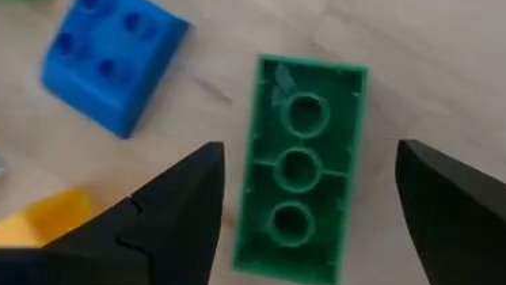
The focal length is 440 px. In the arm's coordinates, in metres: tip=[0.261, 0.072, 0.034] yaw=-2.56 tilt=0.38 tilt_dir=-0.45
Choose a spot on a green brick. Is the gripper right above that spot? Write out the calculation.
Green brick: at (311, 91)
Where the gripper would land: (314, 146)
Offset right in the picture ≈ -0.001 m
Offset up in the picture ≈ 0.015 m
Picture right, in the arm's axes = (cos(yaw), sin(yaw)) = (cos(-2.56), sin(-2.56)) = (-0.836, -0.549)
Picture up, in the arm's axes = (-sin(yaw), cos(yaw)) = (0.549, -0.836)
Move = offset right × picture right + offset up × picture up = -0.001 × (-0.836, -0.549) + 0.015 × (0.549, -0.836) = (0.009, -0.012) m
New position = tip + move = (0.261, 0.072) + (0.009, -0.012) = (0.270, 0.060) m
Distance to move = √(0.009² + (-0.012)²) = 0.015 m
Lined up (within 0.02 m)? 0.015 < 0.02, so yes
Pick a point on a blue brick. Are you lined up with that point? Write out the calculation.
Blue brick: at (118, 38)
Where the gripper would land: (314, 146)
Offset right in the picture ≈ -0.061 m
Offset up in the picture ≈ 0.031 m
Picture right, in the arm's axes = (cos(yaw), sin(yaw)) = (cos(-2.56), sin(-2.56)) = (-0.836, -0.549)
Picture up, in the arm's axes = (-sin(yaw), cos(yaw)) = (0.549, -0.836)
Move = offset right × picture right + offset up × picture up = -0.061 × (-0.836, -0.549) + 0.031 × (0.549, -0.836) = (0.068, 0.008) m
New position = tip + move = (0.261, 0.072) + (0.068, 0.008) = (0.329, 0.080) m
Distance to move = √(0.068² + 0.008²) = 0.068 m
Lined up (within 0.02 m)? 0.068 ≥ 0.02, so no
